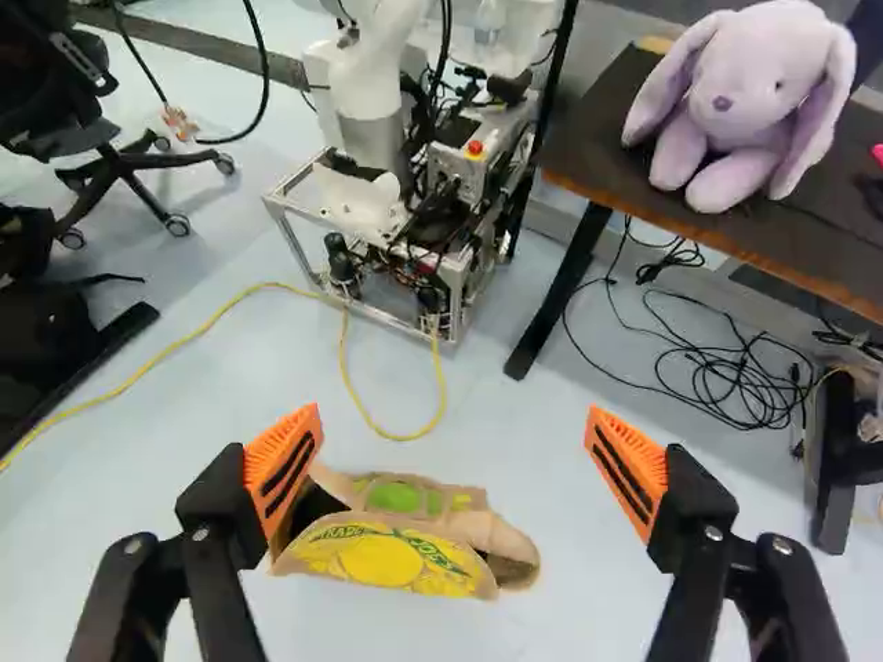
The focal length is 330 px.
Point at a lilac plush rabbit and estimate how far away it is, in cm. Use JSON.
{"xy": [752, 83], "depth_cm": 30.1}
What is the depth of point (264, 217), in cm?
128.5
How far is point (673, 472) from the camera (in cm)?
12.4
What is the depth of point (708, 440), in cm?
91.4
